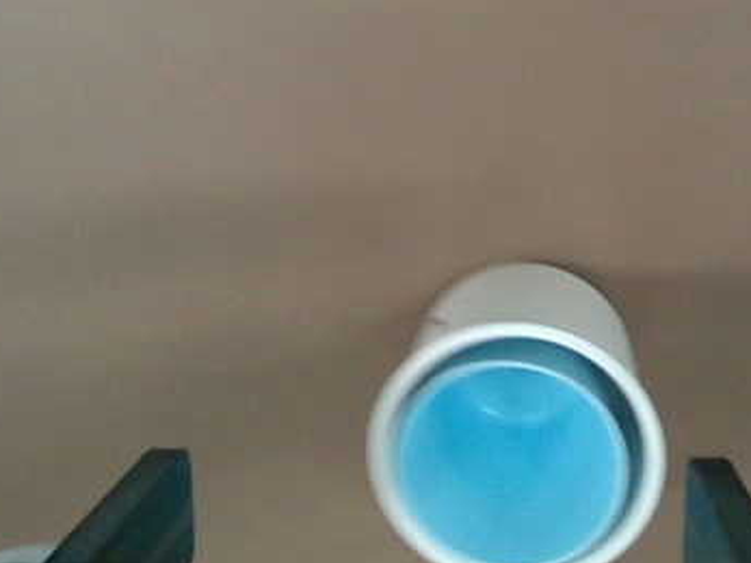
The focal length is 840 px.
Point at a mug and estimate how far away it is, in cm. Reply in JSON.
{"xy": [522, 302], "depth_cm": 27.8}
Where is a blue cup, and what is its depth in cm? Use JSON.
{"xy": [514, 468], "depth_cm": 29.4}
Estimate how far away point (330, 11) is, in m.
0.319
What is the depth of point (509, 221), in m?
0.329
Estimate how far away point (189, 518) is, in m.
0.152
